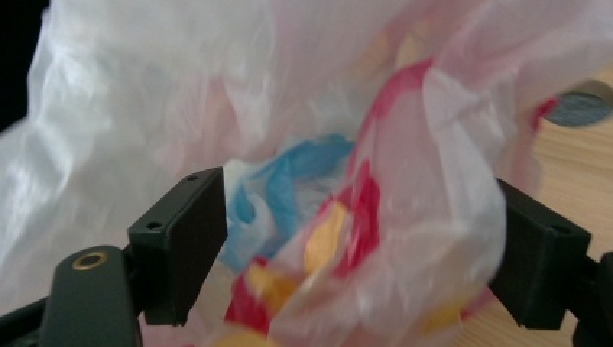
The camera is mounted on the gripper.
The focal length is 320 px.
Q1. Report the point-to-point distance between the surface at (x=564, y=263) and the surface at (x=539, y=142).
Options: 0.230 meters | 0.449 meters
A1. 0.230 meters

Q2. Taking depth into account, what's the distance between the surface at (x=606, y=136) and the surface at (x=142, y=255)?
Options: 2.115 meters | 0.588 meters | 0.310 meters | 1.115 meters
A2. 0.310 meters

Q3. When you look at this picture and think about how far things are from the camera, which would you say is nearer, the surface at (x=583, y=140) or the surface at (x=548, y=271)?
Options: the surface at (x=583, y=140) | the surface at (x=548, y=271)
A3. the surface at (x=548, y=271)

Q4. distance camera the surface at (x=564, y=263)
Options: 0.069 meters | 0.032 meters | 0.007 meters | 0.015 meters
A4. 0.069 meters

